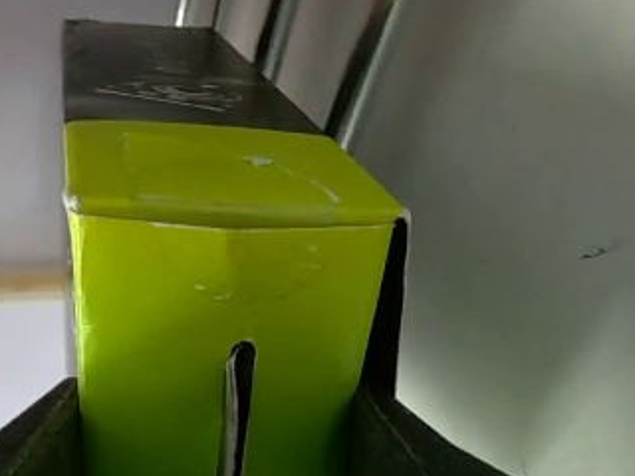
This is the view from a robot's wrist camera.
measured distance the black razor pack at 187,312 to the spot at 522,292: 0.09 meters
the spot at 624,435 camera depth: 0.16 meters
the black razor pack at 187,312 range from camera: 0.11 meters
distance from camera to the spot at 344,118: 0.24 meters
camera depth of the spot at 393,252: 0.12 meters
the spot at 129,441 z-depth: 0.12 meters
